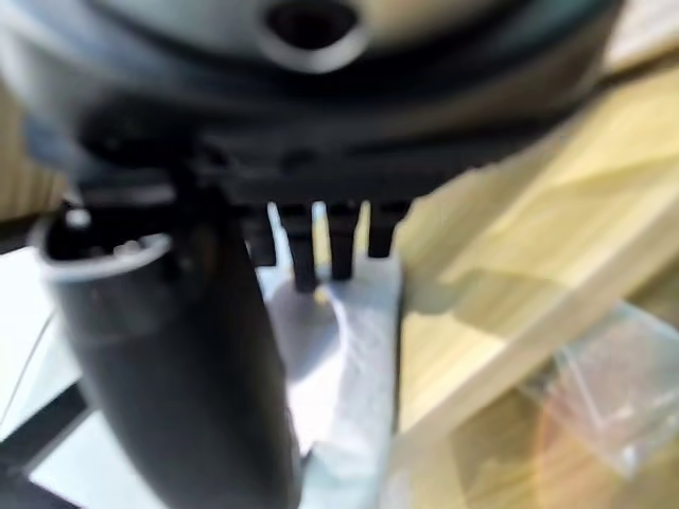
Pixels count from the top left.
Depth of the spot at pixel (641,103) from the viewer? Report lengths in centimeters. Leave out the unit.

10.8

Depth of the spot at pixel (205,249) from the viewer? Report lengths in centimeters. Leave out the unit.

6.4

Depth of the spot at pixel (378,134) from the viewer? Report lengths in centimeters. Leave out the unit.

5.3

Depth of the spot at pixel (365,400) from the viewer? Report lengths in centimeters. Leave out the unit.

14.1

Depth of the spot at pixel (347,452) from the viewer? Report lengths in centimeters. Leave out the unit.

12.6

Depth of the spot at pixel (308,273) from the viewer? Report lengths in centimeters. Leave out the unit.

16.9

